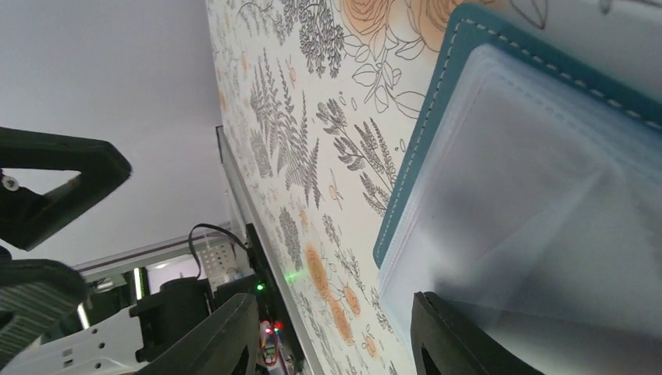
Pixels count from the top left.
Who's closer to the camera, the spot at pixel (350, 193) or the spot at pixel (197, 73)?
the spot at pixel (350, 193)
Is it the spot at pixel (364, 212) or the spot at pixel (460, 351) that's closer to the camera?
the spot at pixel (460, 351)
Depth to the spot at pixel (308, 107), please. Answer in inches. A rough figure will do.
approx. 7 in
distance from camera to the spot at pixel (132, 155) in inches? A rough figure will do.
approx. 22 in
